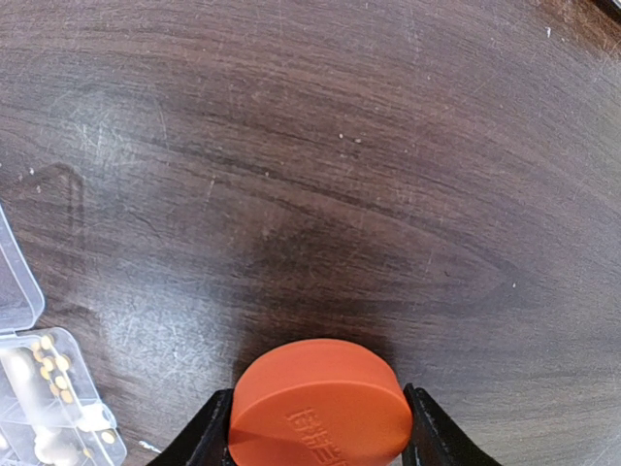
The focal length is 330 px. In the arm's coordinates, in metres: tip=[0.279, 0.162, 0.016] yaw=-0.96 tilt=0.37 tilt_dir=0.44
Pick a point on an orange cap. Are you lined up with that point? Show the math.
Orange cap: at (317, 402)
Spot straight below the gripper: (320, 407)
Gap right in the image ≈ -0.002 m
Gap up in the image ≈ 0.015 m
Image right, in the arm's axes = (cos(yaw), sin(yaw)) = (cos(-0.96), sin(-0.96)) = (0.574, -0.819)
Image up, in the arm's axes = (-sin(yaw), cos(yaw)) = (0.819, 0.574)
Move = gap right · image right + gap up · image up = -0.002 · (0.574, -0.819) + 0.015 · (0.819, 0.574) = (0.011, 0.010) m
New position = tip + move = (0.279, 0.162) + (0.011, 0.010) = (0.290, 0.172) m
Distance to move = √(0.011² + 0.010²) = 0.015 m
Lined up (within 0.02 m)? 0.015 < 0.02, so yes
